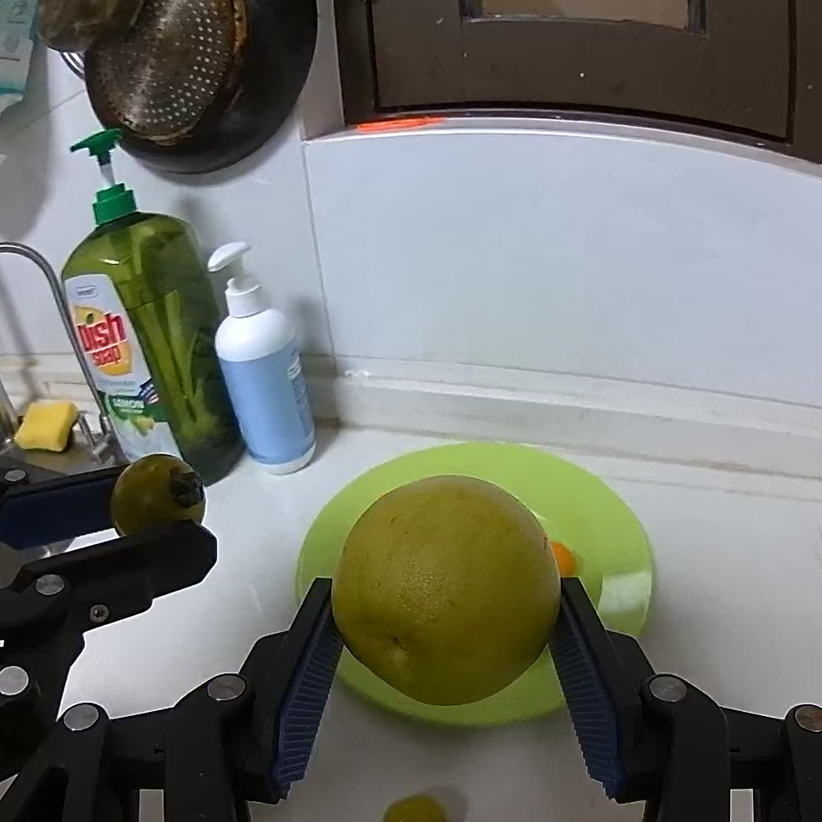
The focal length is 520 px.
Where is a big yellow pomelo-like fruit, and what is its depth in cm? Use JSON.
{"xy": [445, 586], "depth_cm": 9.3}
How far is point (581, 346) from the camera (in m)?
0.38
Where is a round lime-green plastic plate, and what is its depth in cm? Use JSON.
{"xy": [579, 511], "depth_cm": 34.3}
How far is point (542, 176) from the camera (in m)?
0.30
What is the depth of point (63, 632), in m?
0.08
